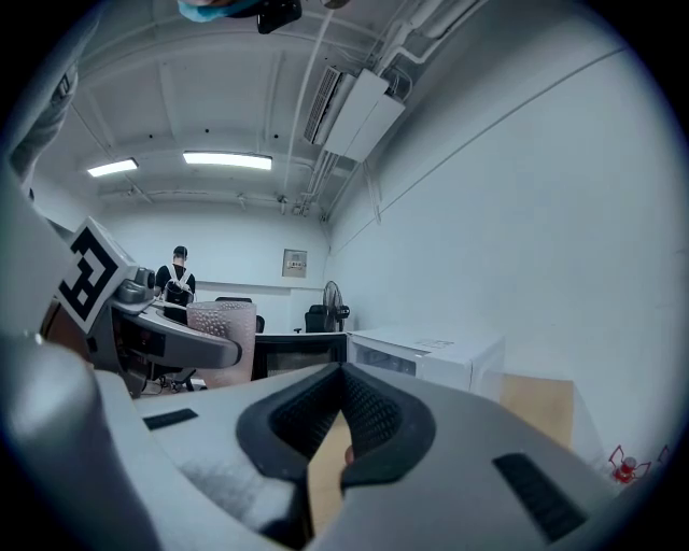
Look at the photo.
Query: Relative to the camera, is point x=326, y=431 farther off than point x=496, y=276?
Result: No.
Query: Is point x=361, y=169 in excess of 5 meters from the lens?
Result: No.
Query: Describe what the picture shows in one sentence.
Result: A fisheye view over dark gripper jaws shows a white-walled room with ceiling lights, a standing fan, a pinkish textured cylinder and a person in the background.
Query: Are the camera and the cup near x=239, y=324 less than 0.3 meters apart?
Result: Yes.
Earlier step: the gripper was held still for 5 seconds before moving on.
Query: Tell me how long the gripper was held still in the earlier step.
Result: The gripper was held still for 5 seconds.
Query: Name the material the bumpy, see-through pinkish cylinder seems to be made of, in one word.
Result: Plastic
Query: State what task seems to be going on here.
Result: Grippers seem to be in use near a pinkish, bumpy-textured cylinder, perhaps to handle it.
